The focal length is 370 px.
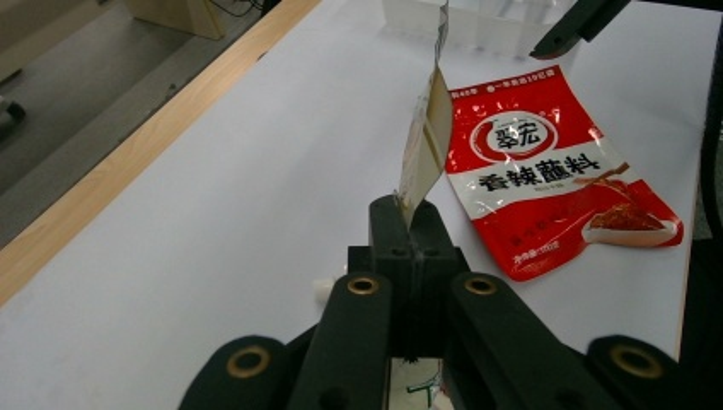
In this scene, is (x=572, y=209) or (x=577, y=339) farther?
(x=572, y=209)

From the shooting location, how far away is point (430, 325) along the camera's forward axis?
0.082 meters

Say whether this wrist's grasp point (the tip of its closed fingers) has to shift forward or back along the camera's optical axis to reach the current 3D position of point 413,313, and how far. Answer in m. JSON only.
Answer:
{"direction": "back", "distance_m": 0.032}

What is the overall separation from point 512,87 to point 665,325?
25.8 centimetres

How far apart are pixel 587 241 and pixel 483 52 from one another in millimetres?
270

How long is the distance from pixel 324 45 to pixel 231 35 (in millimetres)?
1363

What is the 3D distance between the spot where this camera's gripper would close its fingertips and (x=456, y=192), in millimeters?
240

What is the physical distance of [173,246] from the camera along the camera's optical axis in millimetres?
345

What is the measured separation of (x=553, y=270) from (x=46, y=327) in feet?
1.397

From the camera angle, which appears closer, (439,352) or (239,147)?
(439,352)

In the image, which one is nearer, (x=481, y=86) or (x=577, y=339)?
(x=577, y=339)

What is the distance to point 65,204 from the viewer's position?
0.414m

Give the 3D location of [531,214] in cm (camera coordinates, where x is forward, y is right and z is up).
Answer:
(29.8, 13.7, -0.7)

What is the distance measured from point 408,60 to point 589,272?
1.018ft

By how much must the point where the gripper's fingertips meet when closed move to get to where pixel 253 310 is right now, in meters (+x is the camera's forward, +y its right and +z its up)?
(0.190, -0.099, -0.079)

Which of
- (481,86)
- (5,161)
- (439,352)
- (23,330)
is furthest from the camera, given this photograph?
(5,161)

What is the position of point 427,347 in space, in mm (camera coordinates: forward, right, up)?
(82, 15, -32)

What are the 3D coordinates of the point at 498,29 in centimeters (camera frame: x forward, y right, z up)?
(42.0, 15.6, 20.0)

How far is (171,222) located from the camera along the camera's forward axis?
361mm

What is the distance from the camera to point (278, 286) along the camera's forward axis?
31.2 centimetres

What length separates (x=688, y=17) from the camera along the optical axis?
44.0 centimetres

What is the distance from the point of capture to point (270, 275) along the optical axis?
31.8cm

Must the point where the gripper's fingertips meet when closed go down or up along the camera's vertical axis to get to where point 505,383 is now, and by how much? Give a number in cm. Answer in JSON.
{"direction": "down", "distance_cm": 1.7}

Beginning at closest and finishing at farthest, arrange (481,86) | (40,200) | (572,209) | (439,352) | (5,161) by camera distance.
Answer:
(439,352), (572,209), (481,86), (40,200), (5,161)

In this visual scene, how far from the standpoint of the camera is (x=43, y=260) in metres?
0.375

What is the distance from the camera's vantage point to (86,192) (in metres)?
0.421

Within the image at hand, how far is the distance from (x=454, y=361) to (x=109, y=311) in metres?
0.343
